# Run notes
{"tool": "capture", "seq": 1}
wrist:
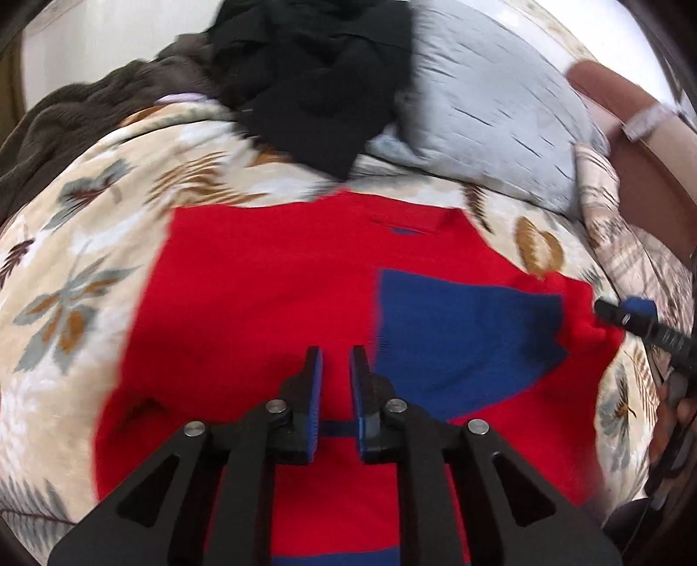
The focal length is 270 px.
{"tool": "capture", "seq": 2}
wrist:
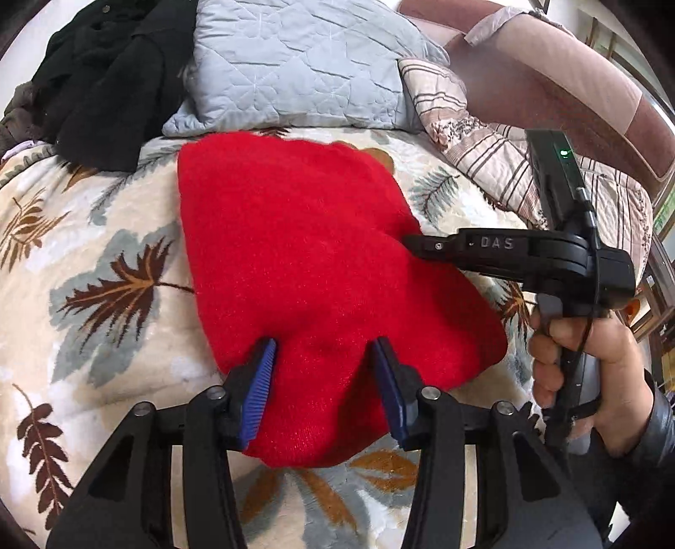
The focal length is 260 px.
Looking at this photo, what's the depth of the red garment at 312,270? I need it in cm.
13.9cm

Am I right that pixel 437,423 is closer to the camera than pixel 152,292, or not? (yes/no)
Yes

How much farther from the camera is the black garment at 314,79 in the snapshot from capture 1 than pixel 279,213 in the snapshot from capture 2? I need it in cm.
9.4cm

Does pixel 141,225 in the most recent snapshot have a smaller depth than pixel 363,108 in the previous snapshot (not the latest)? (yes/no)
Yes

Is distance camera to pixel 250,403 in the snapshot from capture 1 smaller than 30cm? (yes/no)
Yes

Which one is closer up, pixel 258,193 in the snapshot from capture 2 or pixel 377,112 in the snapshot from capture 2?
Pixel 258,193 in the snapshot from capture 2

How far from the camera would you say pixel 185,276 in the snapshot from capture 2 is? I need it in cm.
17.7cm

